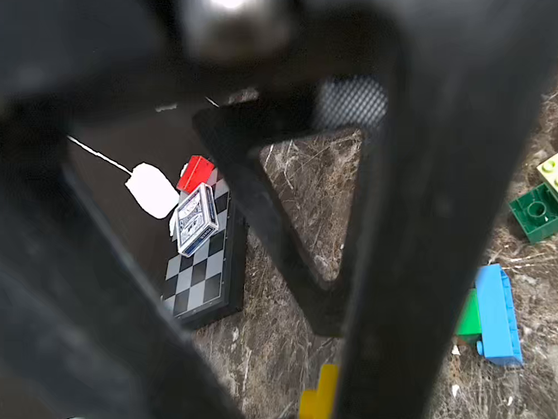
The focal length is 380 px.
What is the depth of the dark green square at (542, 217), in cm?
28.7
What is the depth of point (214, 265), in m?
0.507
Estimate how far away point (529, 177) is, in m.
0.332
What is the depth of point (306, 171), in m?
0.523
